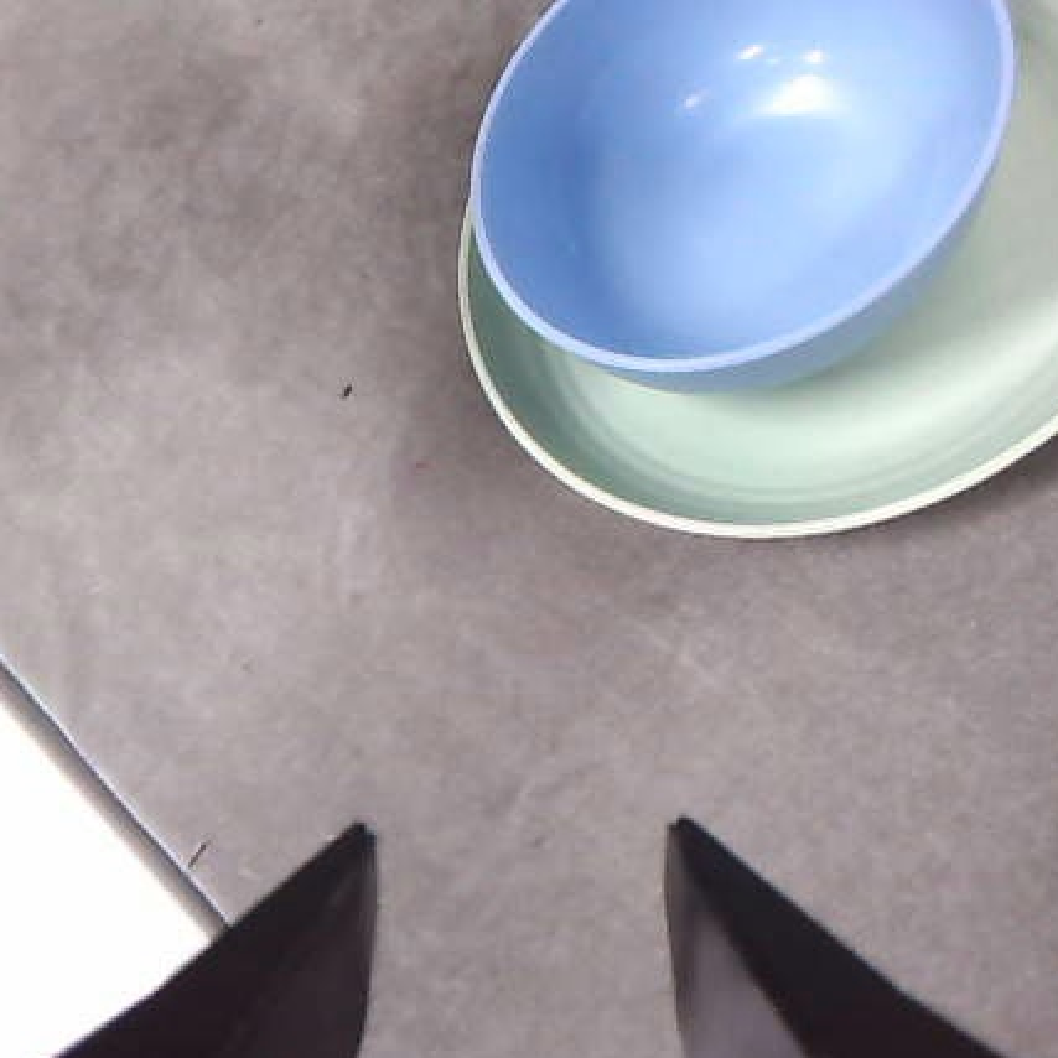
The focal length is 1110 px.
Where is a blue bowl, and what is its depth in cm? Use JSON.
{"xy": [724, 187], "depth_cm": 33.4}
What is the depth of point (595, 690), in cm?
31.3
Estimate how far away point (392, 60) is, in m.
0.41
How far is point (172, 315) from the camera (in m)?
0.42
